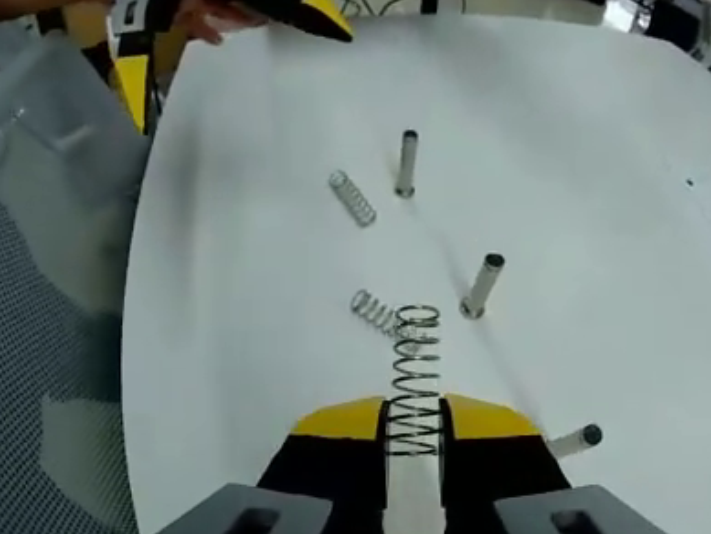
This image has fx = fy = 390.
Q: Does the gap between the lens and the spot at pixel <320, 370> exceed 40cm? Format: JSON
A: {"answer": false}
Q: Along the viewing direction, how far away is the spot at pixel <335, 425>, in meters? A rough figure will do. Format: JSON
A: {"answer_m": 0.10}
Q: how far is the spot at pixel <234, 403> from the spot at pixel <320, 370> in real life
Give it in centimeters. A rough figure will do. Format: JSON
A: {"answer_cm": 6}
